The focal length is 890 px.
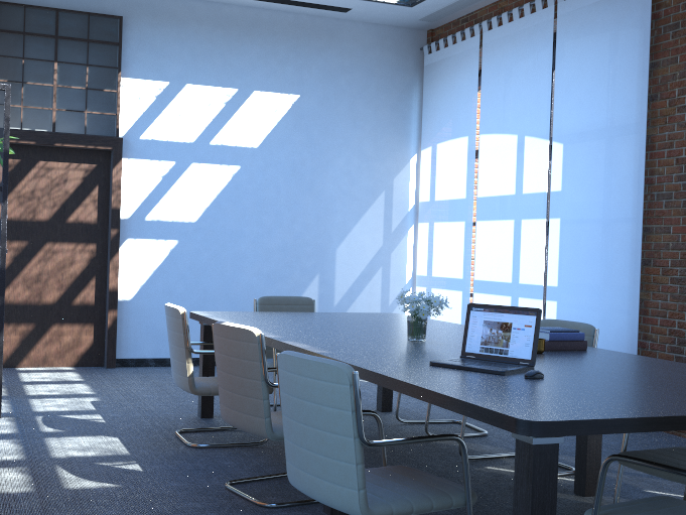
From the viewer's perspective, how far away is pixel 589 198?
25.7 feet

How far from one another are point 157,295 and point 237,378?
203 inches

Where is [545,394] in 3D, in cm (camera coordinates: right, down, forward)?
(76, 51, 338)

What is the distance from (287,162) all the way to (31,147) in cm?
279

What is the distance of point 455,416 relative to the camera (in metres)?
7.35

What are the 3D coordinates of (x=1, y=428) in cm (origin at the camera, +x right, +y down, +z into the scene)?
(-238, 119, 611)

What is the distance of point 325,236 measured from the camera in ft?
33.9

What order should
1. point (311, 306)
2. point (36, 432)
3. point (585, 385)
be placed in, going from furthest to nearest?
1. point (311, 306)
2. point (36, 432)
3. point (585, 385)

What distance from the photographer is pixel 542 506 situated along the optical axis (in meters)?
2.93

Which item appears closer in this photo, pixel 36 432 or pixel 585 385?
pixel 585 385

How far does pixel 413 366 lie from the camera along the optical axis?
4.06m

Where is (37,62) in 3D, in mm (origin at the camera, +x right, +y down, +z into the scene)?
(-3114, -1984, 8982)

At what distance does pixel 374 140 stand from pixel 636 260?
13.3 feet

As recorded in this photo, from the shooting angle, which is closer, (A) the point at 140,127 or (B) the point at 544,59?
(B) the point at 544,59

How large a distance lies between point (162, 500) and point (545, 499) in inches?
91.6

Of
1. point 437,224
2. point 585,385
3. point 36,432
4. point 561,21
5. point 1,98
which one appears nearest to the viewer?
point 585,385

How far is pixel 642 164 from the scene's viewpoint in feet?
23.9

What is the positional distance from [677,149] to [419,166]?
13.5ft

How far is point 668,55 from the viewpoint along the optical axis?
7.15m

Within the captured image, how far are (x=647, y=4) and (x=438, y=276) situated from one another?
154 inches

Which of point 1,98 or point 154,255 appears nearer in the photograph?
point 1,98

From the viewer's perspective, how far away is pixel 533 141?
8.63m

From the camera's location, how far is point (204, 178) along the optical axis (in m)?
9.75
